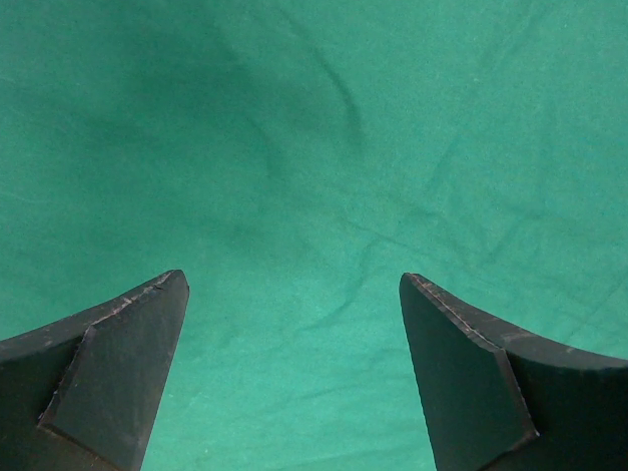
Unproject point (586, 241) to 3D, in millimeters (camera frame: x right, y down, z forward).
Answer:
(182, 4, 264)

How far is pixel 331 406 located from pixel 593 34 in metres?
0.287

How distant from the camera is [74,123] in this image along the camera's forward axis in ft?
0.617

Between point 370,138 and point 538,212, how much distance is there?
12.3 centimetres

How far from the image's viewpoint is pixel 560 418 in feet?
0.190

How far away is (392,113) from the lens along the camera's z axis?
20.8 cm

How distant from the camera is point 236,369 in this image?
10.76 inches

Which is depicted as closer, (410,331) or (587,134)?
(410,331)

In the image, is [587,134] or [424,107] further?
[587,134]

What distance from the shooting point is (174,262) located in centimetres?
22.9

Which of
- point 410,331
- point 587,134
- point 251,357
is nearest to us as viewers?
point 410,331

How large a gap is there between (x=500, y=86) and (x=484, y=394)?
0.596ft

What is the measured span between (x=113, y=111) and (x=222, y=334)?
5.83 inches

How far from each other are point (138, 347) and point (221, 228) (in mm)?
121

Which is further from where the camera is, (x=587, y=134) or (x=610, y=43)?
(x=587, y=134)

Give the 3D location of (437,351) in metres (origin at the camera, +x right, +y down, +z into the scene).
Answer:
(0.034, 0.032, 0.109)

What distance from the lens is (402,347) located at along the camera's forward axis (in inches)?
11.23

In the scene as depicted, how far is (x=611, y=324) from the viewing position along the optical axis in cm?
30.4

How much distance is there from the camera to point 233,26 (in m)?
0.179

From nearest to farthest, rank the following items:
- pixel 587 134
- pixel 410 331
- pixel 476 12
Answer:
pixel 410 331 < pixel 476 12 < pixel 587 134

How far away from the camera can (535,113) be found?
0.219 meters

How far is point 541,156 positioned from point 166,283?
0.217 meters

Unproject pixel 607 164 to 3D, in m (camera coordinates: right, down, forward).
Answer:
(0.178, -0.043, 0.240)
